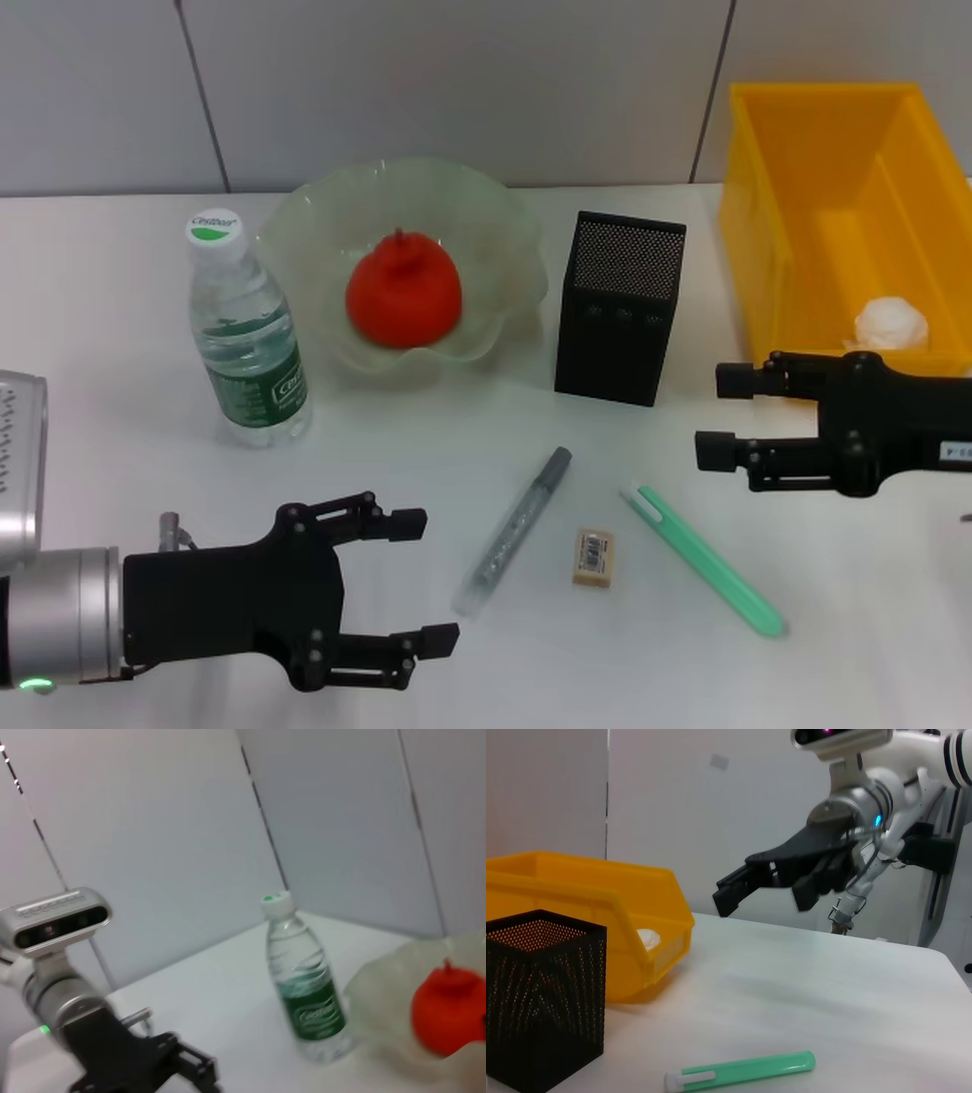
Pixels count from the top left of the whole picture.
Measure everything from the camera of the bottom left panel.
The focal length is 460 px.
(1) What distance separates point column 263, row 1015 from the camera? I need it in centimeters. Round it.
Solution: Roughly 60 centimeters from the viewpoint.
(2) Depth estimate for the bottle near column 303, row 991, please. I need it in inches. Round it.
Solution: 17 inches or so.
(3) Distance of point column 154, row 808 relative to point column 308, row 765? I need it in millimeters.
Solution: That's roughly 292 millimeters.
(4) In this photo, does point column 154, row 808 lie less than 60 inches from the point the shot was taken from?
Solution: yes
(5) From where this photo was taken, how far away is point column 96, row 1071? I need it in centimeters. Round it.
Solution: 36 centimeters, roughly.
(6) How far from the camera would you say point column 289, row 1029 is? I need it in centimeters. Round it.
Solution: Depth: 54 centimeters.
